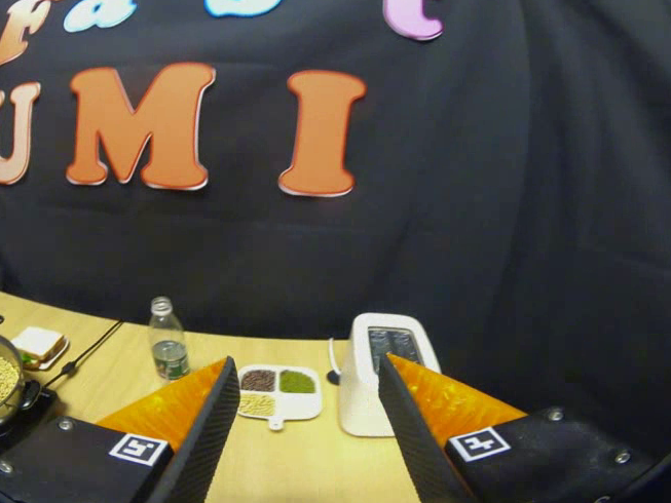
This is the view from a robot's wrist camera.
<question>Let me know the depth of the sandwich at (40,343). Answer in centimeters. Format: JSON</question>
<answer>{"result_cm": 45.9}</answer>
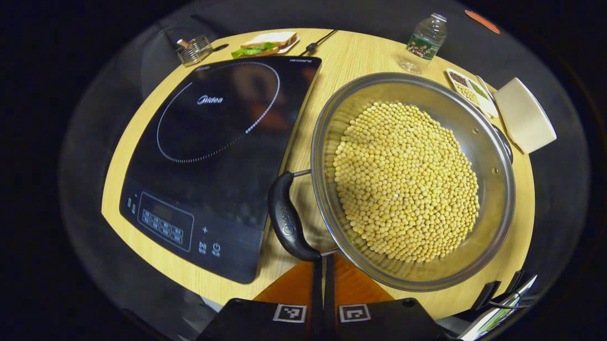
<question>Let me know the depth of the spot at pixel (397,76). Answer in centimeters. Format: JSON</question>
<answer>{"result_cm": 16.6}</answer>
